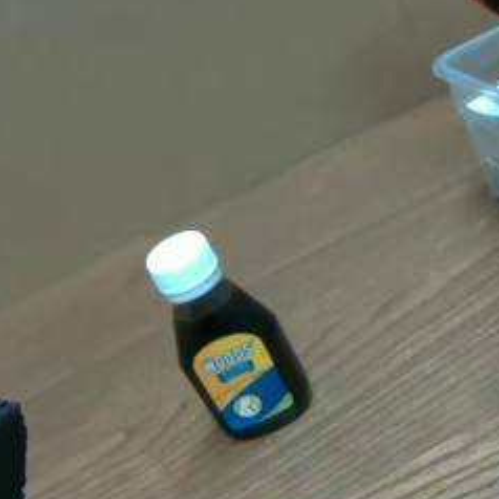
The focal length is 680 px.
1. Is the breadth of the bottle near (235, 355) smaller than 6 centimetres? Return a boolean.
True
